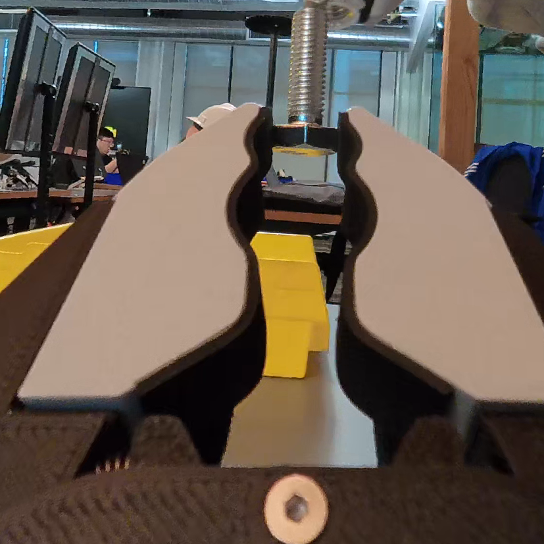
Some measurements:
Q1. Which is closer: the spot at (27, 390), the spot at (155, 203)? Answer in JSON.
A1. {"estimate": "spot at (27, 390)"}

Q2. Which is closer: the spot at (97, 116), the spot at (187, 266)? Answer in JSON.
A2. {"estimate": "spot at (187, 266)"}

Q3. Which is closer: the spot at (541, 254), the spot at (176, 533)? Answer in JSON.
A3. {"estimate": "spot at (176, 533)"}

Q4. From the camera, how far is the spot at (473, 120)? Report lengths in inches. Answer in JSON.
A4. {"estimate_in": 111.8}

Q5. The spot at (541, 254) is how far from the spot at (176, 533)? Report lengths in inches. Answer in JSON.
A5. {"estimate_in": 2.5}

